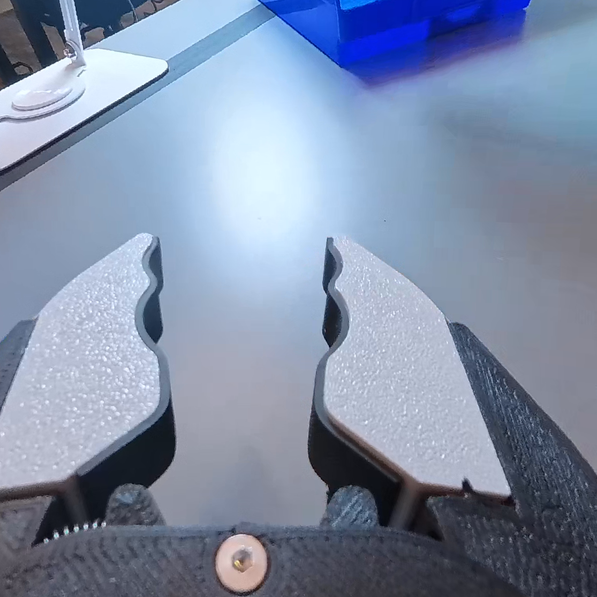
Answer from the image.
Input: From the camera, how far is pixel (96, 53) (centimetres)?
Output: Depth: 46.0 centimetres.
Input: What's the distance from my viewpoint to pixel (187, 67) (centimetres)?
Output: The camera is 41.8 centimetres from pixel (187, 67).
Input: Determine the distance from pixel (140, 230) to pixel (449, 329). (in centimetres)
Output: About 21.9 centimetres apart.
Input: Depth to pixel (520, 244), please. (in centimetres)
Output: It's 23.1 centimetres away.
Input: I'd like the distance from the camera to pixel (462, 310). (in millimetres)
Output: Approximately 208 millimetres.
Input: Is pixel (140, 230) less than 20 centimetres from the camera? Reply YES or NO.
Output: NO
